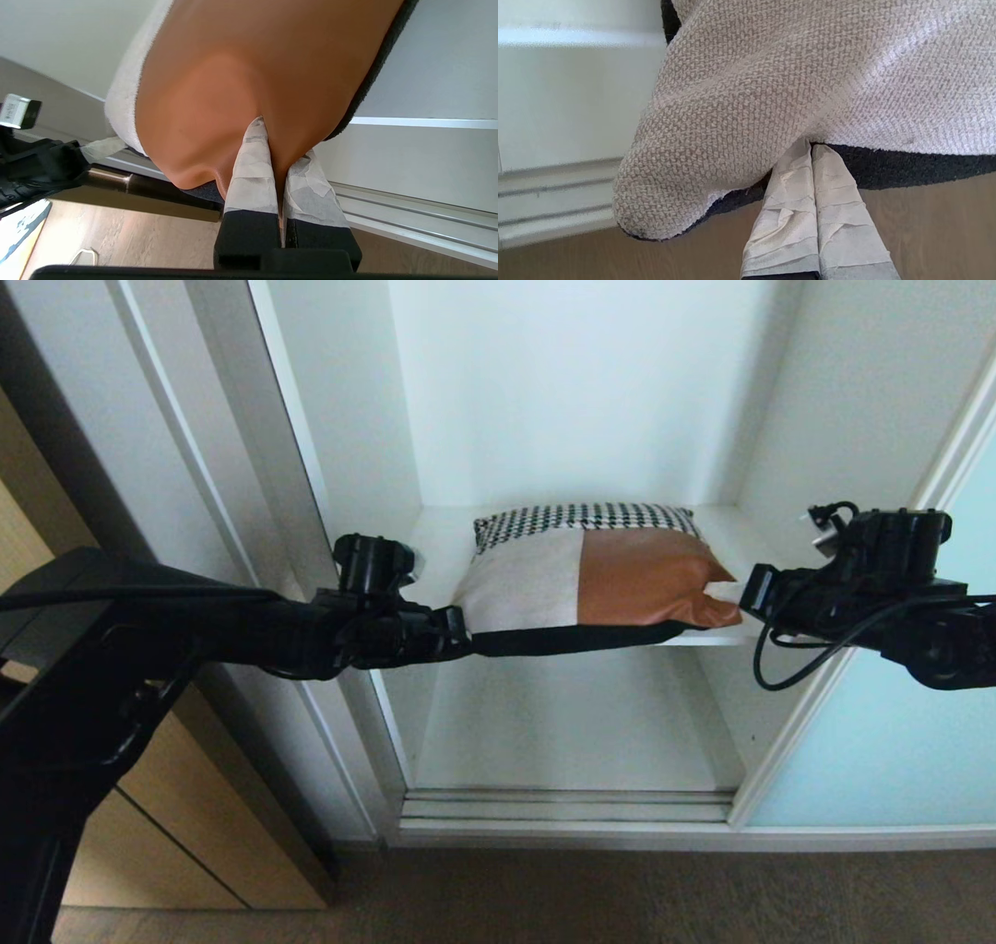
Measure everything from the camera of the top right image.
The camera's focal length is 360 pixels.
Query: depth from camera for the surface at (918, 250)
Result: approximately 95.8 centimetres
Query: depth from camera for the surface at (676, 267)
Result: approximately 68.8 centimetres
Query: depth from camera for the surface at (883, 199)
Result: approximately 94.1 centimetres
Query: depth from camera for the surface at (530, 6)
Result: approximately 17.7 centimetres
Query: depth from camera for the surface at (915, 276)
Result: approximately 93.6 centimetres
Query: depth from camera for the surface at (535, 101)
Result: approximately 58.8 centimetres
